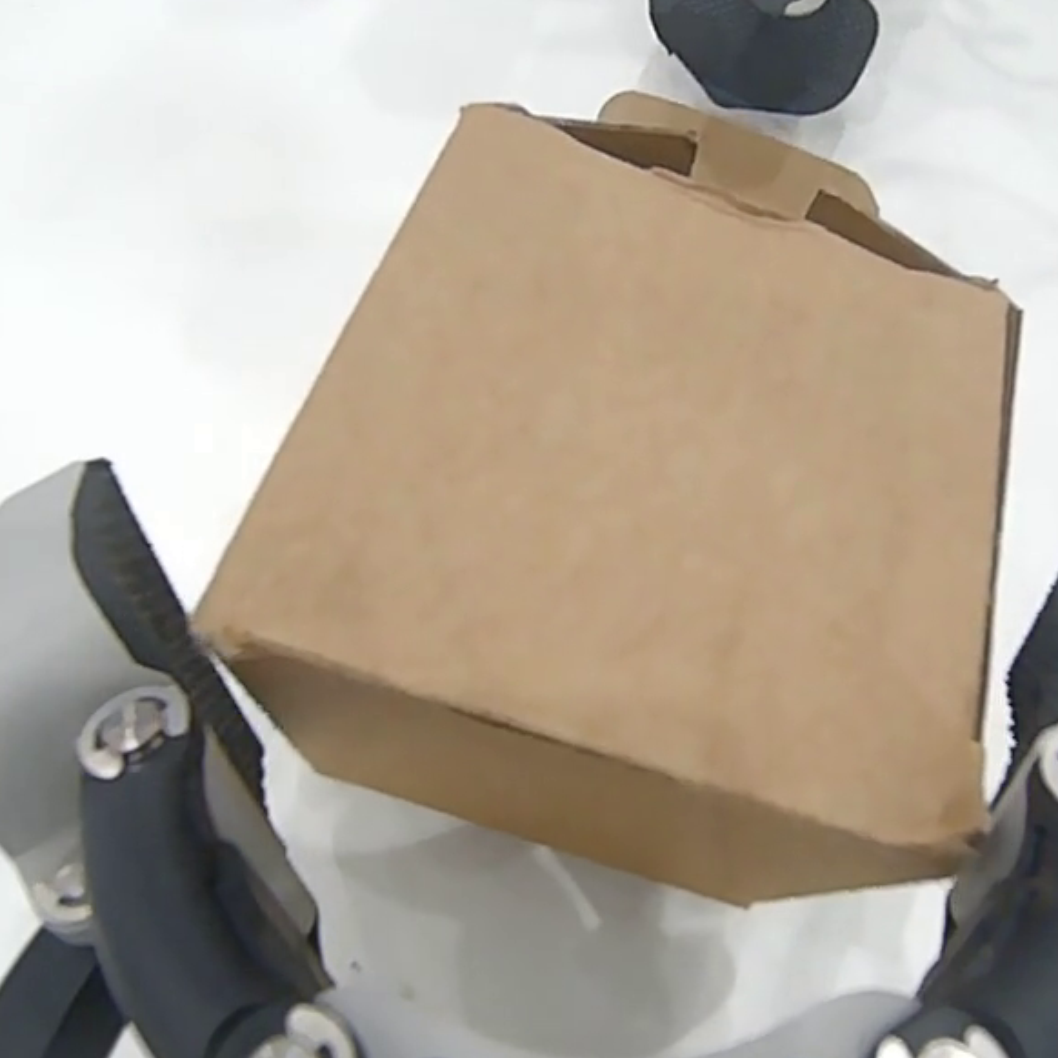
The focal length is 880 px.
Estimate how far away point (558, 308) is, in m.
0.11
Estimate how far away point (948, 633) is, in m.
0.10
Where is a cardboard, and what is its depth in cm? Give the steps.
Location: (617, 538)
Endpoints: (317, 381), (991, 595)
Size in pixels = √((991 − 317)² + (595 − 381)²) = 707 px
True size ≈ 8.0 cm
Depth = focal length × true size / size in pixels = 880 × 8.0 / 707 = 10.0 cm
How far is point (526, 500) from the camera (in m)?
0.09
